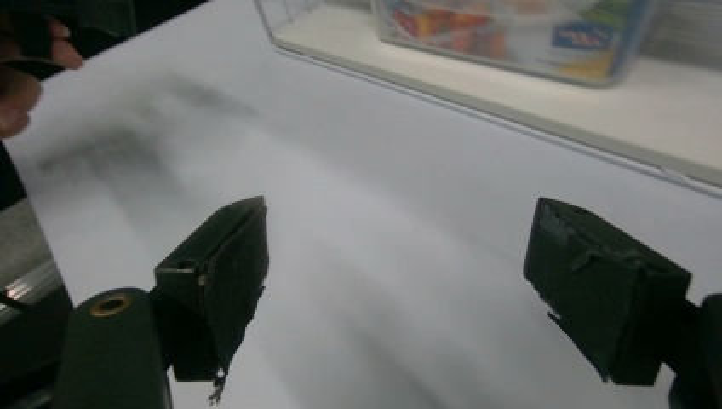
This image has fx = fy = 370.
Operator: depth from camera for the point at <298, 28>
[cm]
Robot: 36.1 cm.
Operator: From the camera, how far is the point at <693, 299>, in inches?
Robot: 5.7 in.
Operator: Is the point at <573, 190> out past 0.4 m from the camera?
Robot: No.
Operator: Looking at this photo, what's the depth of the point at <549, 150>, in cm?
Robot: 21.2 cm.
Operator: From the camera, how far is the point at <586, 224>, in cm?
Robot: 8.0 cm.
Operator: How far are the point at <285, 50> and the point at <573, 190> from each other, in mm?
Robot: 288 mm.
